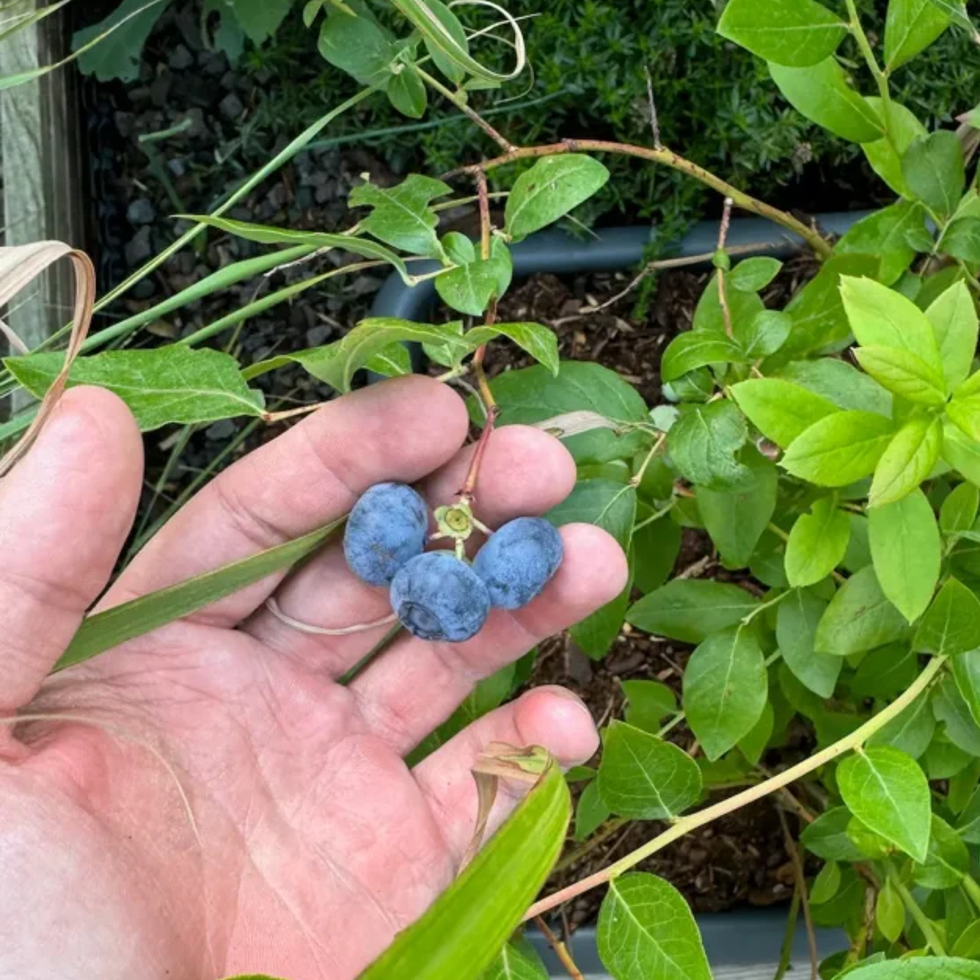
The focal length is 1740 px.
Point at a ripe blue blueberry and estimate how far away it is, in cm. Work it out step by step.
Position in the image: (385, 531)
Edge pixels: (360, 577), (409, 484)
Span in the image = √((409 - 360)² + (577 - 484)²) = 105 px
Real span ≈ 1.8 cm
Distance from the camera = focal length × real span / span in the image = 1740 × 1.8 / 105 = 29.8 cm
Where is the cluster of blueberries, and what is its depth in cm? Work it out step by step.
Position in the image: (443, 570)
Edge pixels: (344, 542), (544, 586)
Span in the image = √((544 - 344)² + (586 - 542)²) = 205 px
Real span ≈ 3.5 cm
Distance from the camera = focal length × real span / span in the image = 1740 × 3.5 / 205 = 29.7 cm
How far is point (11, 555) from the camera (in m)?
0.284
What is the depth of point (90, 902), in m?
0.301
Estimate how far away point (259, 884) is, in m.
0.340
